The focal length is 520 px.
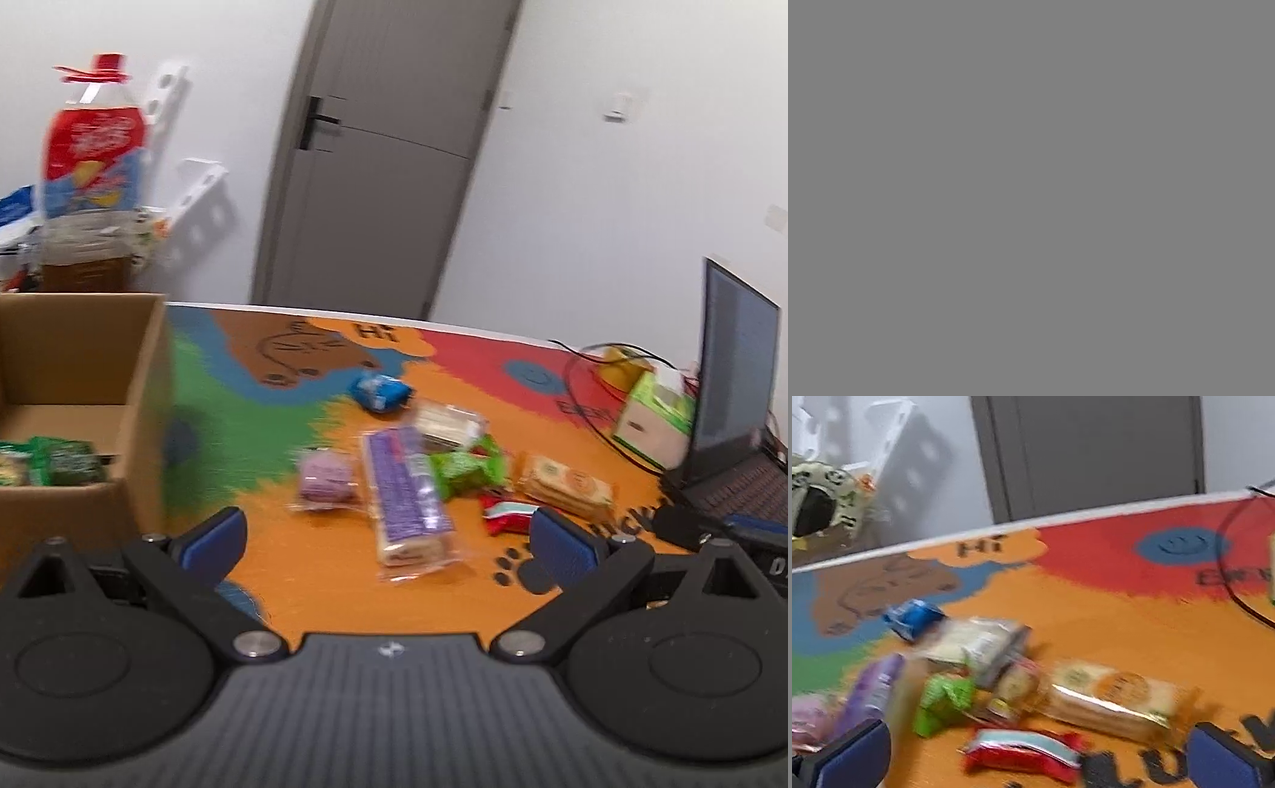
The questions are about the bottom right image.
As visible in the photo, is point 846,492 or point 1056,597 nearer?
point 1056,597

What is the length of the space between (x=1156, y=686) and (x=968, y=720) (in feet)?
0.378

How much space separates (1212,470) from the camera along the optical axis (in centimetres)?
188.2

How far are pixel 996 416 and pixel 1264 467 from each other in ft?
3.181

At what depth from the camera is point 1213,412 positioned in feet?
5.700

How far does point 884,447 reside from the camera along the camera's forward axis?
5.785 ft

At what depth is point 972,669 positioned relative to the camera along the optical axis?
31.1 centimetres

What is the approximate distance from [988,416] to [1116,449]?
0.500m

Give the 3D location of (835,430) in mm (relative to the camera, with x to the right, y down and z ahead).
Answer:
(-751, -614, 1805)

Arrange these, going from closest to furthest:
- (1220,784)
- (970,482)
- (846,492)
(1220,784)
(846,492)
(970,482)

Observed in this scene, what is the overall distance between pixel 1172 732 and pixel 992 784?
0.336ft

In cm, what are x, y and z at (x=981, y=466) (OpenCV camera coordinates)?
(-19.7, -47.6, 193.1)

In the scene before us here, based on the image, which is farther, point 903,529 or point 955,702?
point 903,529

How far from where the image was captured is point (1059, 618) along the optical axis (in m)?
0.416

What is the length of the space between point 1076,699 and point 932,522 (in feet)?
5.932

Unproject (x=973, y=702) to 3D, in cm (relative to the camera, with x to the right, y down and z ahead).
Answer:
(-3.5, 6.4, 29.5)

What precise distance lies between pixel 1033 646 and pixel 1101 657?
0.056m

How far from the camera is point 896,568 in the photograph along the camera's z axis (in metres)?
0.556

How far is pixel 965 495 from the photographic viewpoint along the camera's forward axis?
1976 millimetres

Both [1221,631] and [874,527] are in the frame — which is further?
[874,527]

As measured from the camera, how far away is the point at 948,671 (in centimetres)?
35.4

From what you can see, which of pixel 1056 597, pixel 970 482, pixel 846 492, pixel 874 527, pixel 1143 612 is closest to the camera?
pixel 1143 612

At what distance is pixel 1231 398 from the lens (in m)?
1.542
